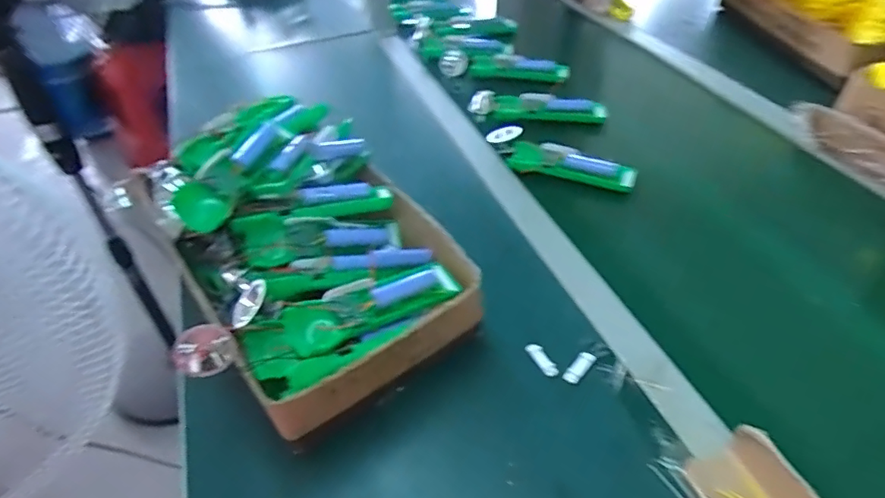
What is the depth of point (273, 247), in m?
0.522
